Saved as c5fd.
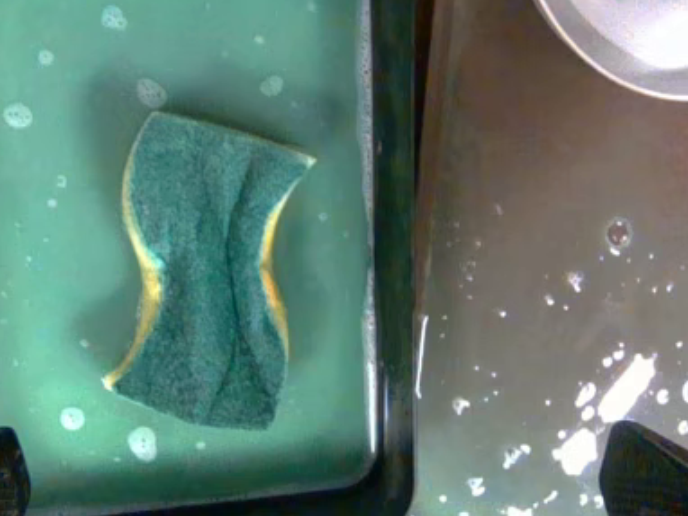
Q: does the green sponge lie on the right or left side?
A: left
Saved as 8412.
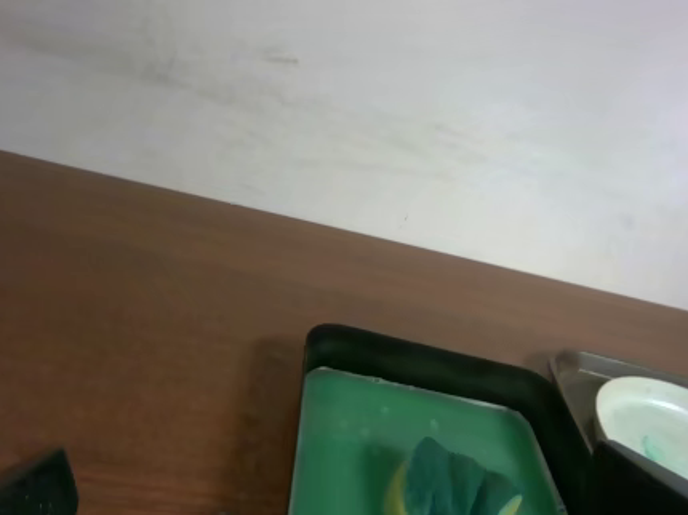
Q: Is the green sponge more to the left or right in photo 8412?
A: right
